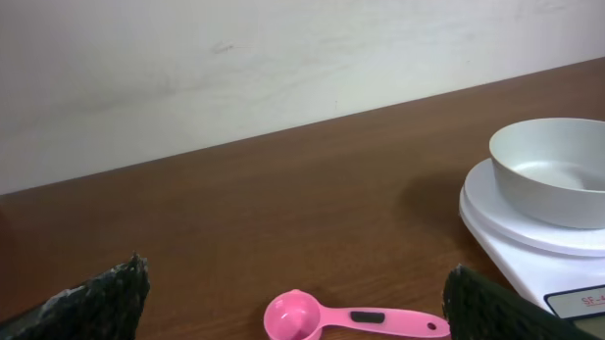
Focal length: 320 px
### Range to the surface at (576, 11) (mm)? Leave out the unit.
581

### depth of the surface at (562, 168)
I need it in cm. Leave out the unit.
30.4

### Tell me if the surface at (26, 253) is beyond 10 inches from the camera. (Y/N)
Y

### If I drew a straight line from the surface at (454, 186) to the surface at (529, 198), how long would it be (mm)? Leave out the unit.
129

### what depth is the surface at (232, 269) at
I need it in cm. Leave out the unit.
33.6

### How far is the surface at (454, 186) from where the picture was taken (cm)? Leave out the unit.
38.2

